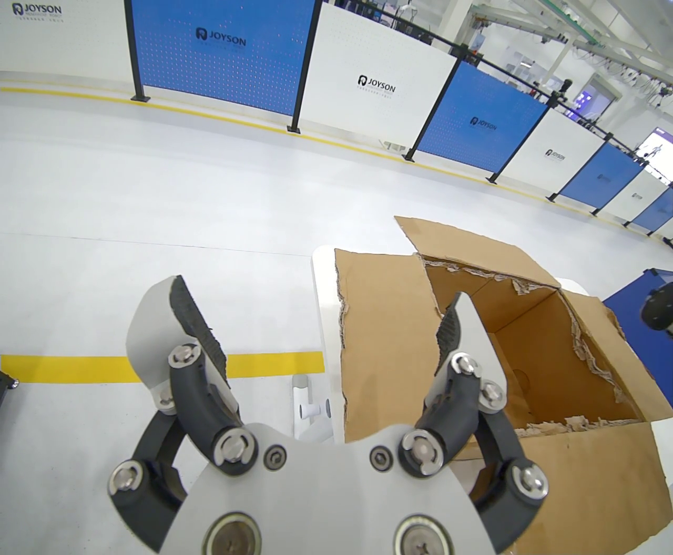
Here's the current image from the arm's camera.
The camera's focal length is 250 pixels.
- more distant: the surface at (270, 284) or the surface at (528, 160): surface at (528, 160)
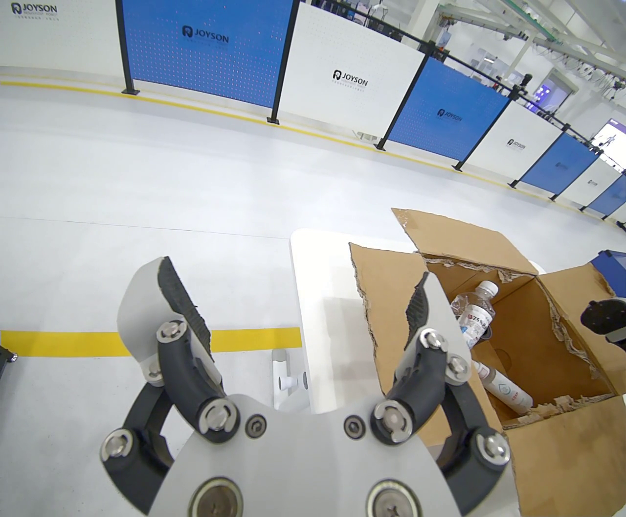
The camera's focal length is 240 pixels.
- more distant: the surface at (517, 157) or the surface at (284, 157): surface at (517, 157)
